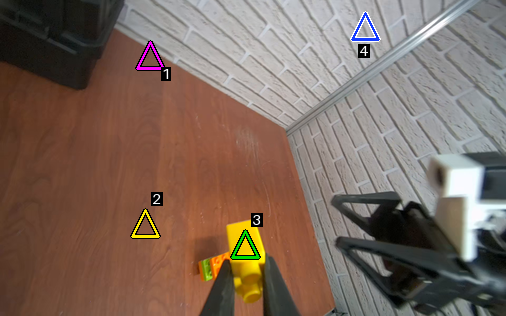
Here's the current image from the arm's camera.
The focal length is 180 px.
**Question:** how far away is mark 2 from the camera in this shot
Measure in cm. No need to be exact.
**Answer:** 32 cm

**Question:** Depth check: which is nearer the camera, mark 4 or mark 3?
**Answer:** Mark 3

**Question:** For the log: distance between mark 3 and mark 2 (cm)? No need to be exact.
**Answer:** 31 cm

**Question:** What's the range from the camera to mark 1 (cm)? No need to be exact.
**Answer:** 50 cm

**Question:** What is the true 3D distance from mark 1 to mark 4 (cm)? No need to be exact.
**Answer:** 66 cm

